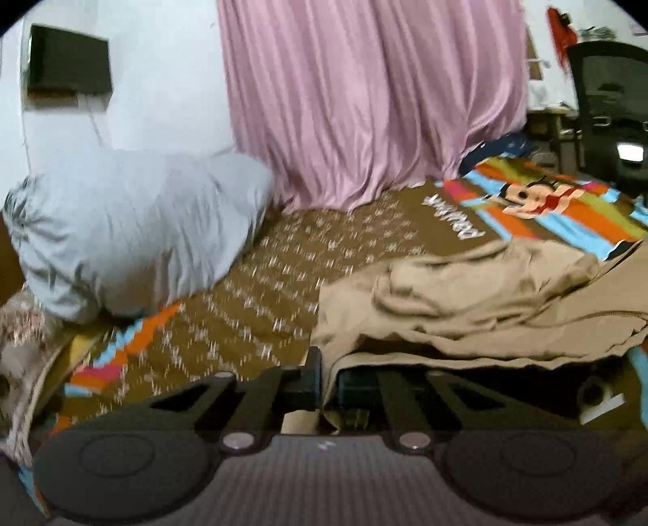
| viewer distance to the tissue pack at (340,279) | no tissue pack in view |
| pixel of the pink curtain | (365,101) |
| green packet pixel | not in the image |
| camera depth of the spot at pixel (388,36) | 107 centimetres |
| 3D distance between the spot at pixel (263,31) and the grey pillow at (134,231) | 119 centimetres |
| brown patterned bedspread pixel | (304,275) |
